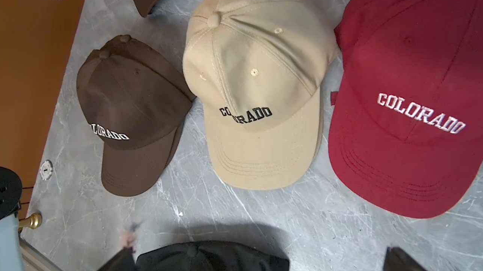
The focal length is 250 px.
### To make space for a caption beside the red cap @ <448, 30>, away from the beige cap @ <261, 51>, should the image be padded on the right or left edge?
Right

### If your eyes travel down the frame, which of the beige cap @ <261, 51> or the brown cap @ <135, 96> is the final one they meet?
The brown cap

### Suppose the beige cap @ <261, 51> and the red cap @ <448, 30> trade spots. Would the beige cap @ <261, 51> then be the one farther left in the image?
No

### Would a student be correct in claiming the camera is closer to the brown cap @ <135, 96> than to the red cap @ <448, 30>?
No

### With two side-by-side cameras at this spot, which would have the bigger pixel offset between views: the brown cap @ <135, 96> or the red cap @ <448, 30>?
The red cap

